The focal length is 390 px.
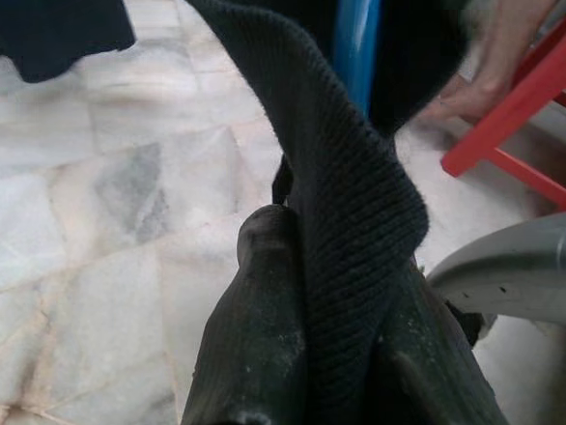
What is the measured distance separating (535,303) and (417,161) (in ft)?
2.308

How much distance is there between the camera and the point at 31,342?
693mm

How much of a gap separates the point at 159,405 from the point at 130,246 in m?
0.307

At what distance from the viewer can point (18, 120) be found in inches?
35.21

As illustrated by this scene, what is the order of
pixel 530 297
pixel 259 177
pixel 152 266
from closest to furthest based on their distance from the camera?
1. pixel 530 297
2. pixel 152 266
3. pixel 259 177

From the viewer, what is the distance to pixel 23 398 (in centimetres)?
65.4

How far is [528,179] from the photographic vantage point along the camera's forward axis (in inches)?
34.28

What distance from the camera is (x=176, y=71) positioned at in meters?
1.015

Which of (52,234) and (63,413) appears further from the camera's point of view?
(52,234)

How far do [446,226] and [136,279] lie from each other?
702 mm

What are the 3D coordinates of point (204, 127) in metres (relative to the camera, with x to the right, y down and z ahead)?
(-0.192, -0.208, 0.952)

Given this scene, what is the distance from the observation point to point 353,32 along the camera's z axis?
67mm

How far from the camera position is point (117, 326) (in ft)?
2.378

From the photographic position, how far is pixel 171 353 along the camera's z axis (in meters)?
0.720

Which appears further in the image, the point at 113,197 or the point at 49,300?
the point at 113,197

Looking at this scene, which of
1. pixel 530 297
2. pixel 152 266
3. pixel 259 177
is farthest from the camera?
pixel 259 177

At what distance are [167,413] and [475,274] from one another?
0.577m

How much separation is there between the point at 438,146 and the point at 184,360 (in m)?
0.804

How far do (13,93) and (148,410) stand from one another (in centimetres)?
79.0

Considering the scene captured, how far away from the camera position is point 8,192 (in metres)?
0.816

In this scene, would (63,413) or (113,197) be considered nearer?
(63,413)

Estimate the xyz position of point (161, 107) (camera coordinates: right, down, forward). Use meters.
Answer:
(-0.299, -0.258, 0.960)

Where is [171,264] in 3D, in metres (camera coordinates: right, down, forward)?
(-0.227, 0.106, 0.793)
